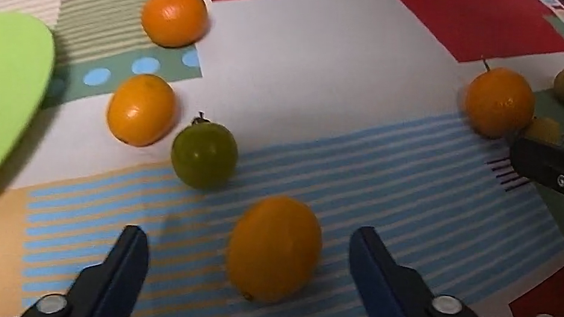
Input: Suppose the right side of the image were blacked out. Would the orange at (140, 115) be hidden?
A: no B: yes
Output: A
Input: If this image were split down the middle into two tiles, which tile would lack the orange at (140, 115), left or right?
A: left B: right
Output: B
